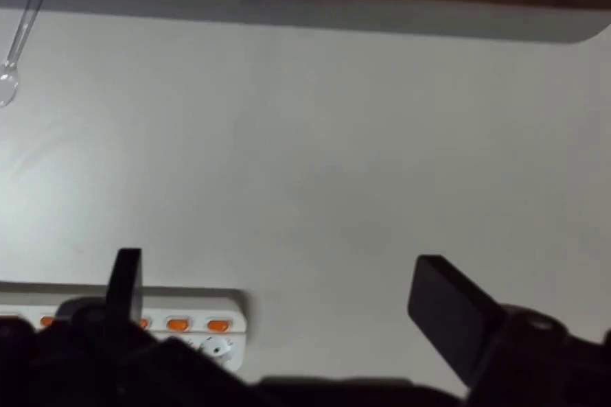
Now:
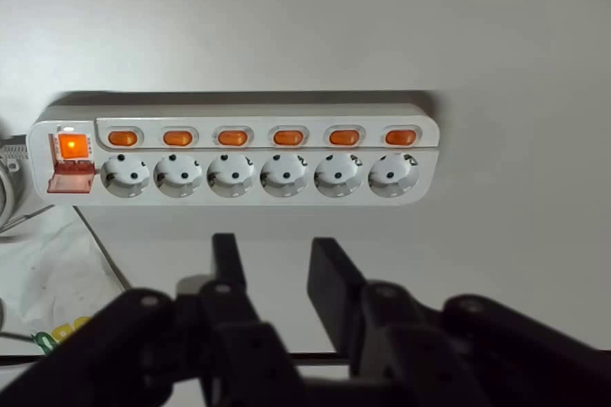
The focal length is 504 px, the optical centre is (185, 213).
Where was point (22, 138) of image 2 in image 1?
out of view
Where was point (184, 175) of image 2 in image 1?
hidden
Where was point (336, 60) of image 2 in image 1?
[175, 265]
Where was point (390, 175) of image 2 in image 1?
[216, 350]
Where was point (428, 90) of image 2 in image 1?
[242, 289]
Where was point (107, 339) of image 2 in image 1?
on the gripper
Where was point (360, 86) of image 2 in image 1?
[193, 283]
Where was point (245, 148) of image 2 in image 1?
hidden
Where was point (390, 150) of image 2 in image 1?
[212, 334]
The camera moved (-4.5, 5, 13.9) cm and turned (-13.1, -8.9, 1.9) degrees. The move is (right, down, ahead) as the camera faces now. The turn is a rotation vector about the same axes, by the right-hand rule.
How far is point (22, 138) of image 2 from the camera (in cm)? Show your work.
Match in image 1: out of view, so can't triangulate
Depth by eye ≈ 42.5 cm
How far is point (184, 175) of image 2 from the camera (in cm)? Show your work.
Match in image 1: hidden, so can't triangulate
Depth by eye ≈ 41.4 cm
